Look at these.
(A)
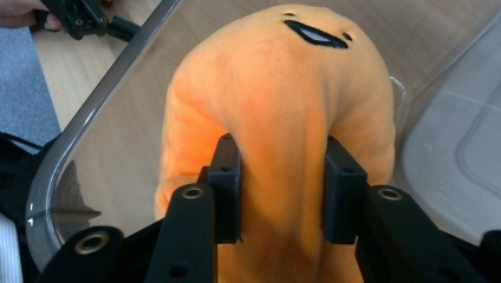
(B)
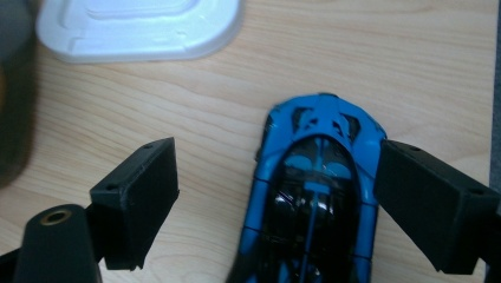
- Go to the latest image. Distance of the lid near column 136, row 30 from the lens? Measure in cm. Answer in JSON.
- {"result_cm": 20.0}
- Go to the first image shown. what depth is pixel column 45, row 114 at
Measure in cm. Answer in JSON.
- {"result_cm": 103.1}
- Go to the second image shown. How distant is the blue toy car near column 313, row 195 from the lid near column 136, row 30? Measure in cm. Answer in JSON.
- {"result_cm": 18.2}
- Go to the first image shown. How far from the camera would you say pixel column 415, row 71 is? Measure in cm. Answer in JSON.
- {"result_cm": 23.4}
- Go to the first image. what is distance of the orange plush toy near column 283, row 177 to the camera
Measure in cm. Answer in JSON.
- {"result_cm": 8.2}
